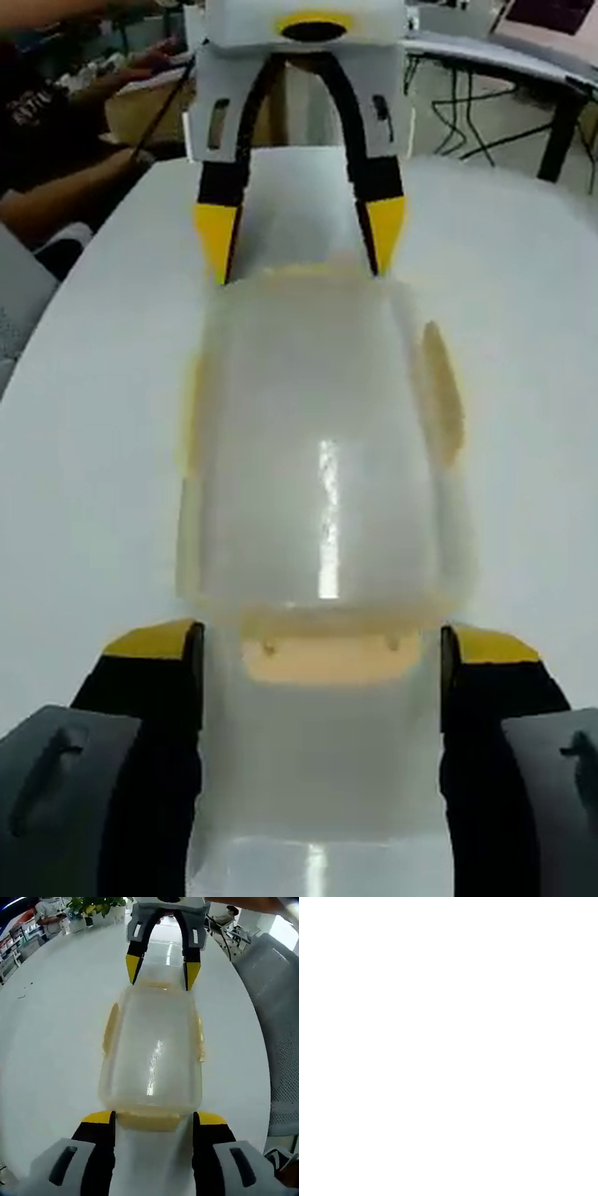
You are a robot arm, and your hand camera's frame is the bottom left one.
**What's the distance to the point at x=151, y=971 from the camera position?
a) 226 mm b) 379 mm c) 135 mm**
a) 226 mm

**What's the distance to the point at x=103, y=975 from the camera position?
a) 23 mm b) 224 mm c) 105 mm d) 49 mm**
b) 224 mm

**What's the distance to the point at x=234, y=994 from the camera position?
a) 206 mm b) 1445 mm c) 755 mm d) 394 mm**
a) 206 mm

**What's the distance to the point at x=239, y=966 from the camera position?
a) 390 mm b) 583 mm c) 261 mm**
c) 261 mm

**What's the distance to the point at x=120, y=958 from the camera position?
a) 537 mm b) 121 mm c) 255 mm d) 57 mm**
c) 255 mm

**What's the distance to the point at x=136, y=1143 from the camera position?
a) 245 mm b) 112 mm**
b) 112 mm

